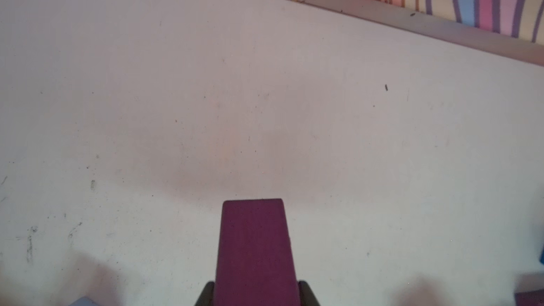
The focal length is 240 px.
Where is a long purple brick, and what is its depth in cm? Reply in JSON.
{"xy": [255, 303], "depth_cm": 7.8}
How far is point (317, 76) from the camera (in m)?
0.184
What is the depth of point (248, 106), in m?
0.177
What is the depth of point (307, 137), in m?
0.176
